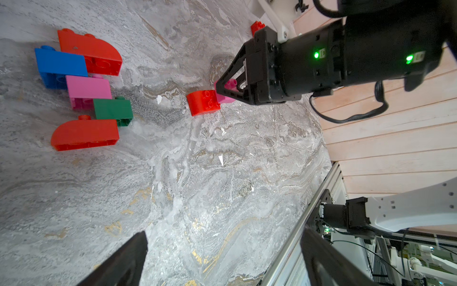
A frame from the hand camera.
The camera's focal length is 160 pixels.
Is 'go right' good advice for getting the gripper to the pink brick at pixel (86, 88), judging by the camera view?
no
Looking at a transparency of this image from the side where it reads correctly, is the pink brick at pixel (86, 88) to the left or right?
left
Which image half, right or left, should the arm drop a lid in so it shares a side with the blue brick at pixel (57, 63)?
left
